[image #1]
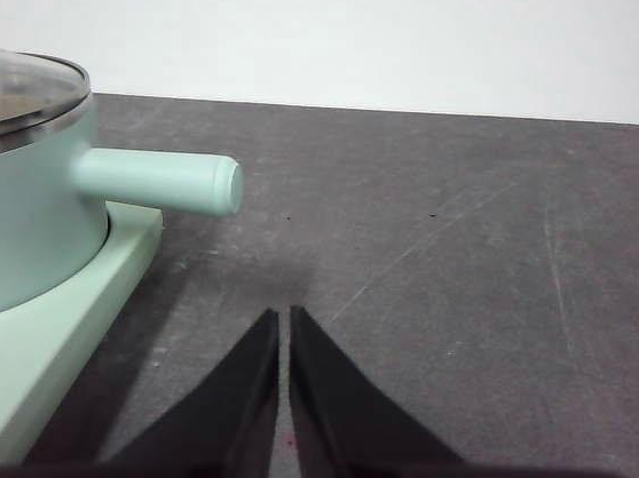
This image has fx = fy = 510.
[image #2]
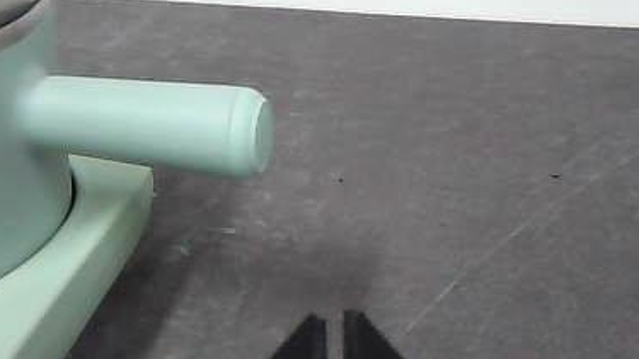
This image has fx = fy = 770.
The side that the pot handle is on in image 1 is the left.
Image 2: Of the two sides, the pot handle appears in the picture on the left.
